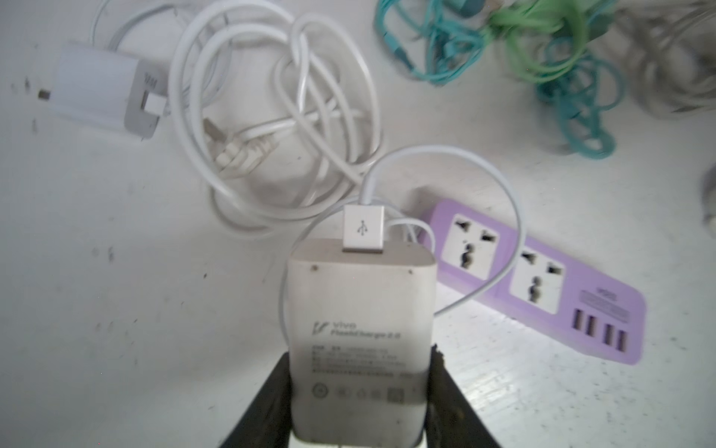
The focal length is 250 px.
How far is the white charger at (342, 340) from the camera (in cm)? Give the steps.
Actual span ≈ 4.3 cm
Endpoints: (287, 336), (430, 347)
Span in the image = √((430 − 287)² + (347 − 336)²) = 143 px
Distance = focal length × actual span / span in the image = 250 × 4.3 / 143 = 7.5 cm
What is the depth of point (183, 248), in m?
0.183
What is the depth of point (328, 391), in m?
0.075
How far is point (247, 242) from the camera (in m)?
0.188
